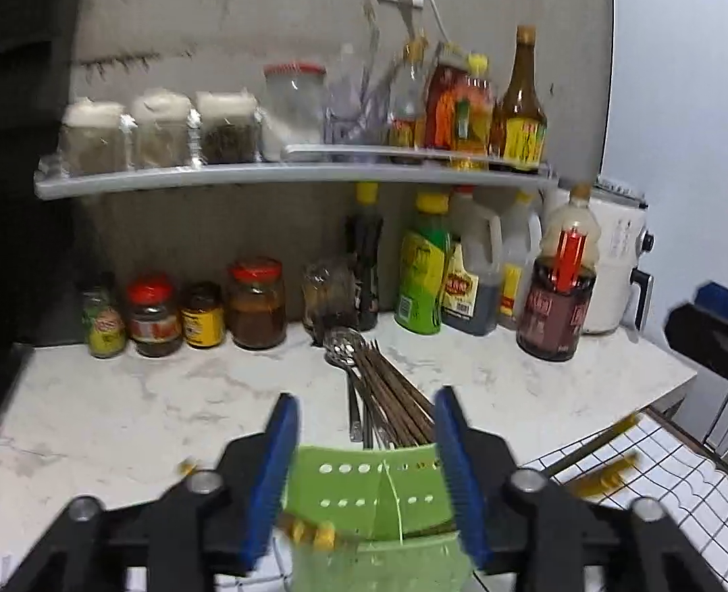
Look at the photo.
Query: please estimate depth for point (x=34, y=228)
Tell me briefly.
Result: From where the picture was taken, point (x=34, y=228) is about 484 millimeters away.
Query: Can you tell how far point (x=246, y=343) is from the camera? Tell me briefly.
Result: Looking through the camera, point (x=246, y=343) is about 636 millimeters away.
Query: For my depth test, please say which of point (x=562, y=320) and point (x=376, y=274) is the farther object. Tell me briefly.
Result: Comparing point (x=562, y=320) with point (x=376, y=274), the object at greater depth is point (x=376, y=274).
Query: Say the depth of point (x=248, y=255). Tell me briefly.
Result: The depth of point (x=248, y=255) is 652 millimeters.
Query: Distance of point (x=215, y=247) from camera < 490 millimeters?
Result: no
